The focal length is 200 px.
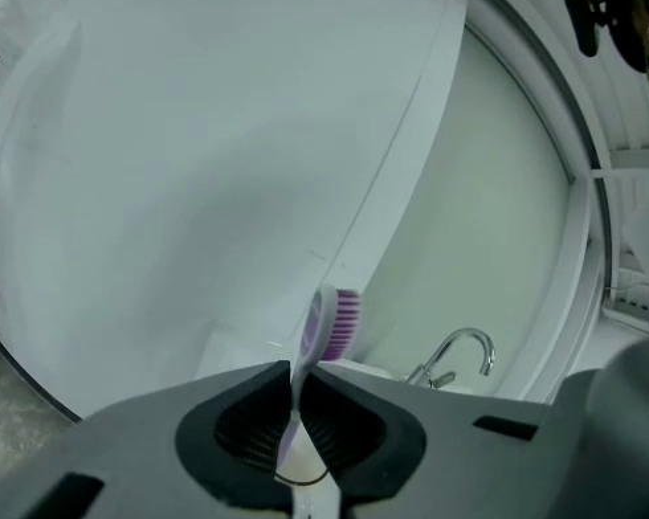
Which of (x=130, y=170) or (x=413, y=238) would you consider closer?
(x=130, y=170)

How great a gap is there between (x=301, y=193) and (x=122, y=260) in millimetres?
399

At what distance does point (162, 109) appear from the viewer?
26.8 cm

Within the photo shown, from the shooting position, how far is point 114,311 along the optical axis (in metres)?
0.29

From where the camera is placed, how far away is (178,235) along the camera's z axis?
317 millimetres

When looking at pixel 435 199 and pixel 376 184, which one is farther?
pixel 435 199

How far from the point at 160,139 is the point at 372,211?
17.96 inches

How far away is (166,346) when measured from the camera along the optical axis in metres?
0.34

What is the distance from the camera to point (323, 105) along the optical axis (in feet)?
1.16

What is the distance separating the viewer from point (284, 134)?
343mm

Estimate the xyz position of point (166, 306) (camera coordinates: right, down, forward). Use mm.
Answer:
(-323, 97, 326)

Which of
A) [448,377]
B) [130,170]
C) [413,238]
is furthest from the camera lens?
[413,238]

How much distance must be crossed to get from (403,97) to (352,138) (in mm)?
191

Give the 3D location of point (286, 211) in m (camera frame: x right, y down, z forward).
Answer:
(-0.070, -0.092, 0.366)

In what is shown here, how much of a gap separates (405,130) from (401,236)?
30.8 centimetres

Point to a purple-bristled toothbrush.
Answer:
[331,325]

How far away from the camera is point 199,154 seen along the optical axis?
307 mm

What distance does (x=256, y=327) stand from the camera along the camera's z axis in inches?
14.96
